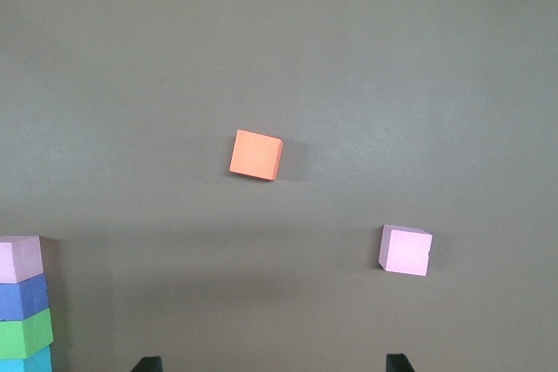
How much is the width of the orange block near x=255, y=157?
roughly 65 millimeters
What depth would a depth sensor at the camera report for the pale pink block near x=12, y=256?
548 millimeters, roughly.
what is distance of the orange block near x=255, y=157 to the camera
Depth: 534 millimeters.
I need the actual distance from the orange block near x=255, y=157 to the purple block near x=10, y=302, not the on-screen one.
The distance is about 424 millimeters.
